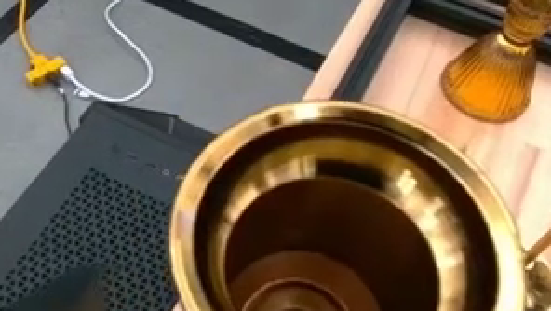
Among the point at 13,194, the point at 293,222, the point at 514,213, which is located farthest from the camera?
the point at 13,194

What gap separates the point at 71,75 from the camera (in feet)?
5.100

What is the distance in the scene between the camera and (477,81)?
0.483 m

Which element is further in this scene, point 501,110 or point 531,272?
point 501,110

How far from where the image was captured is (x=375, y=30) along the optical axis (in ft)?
1.668

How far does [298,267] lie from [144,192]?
1.675 ft

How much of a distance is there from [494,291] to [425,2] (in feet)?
1.626

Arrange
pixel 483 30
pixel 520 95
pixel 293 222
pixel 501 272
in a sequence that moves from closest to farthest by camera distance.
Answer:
pixel 501 272
pixel 293 222
pixel 520 95
pixel 483 30

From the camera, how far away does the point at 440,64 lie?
20.49 inches

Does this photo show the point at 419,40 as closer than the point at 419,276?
No

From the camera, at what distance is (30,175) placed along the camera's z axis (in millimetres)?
1370

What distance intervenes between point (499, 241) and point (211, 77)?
157.8cm

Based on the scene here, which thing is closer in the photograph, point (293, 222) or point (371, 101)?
point (293, 222)

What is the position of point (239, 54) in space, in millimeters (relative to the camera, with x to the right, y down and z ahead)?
(-107, -277, 1696)

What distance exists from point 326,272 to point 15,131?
4.887 ft

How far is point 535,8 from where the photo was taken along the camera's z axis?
0.443 m

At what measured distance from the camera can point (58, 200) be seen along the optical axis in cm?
57.7

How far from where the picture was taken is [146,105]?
5.077ft

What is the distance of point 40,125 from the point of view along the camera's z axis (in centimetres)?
145.7

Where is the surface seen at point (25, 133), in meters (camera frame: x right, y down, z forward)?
(-0.623, -0.056, 1.440)

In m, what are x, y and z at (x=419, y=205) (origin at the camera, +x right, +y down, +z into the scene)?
(0.021, 0.008, 0.092)

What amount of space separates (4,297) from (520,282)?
52.3 cm

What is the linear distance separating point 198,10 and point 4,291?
54.37 inches
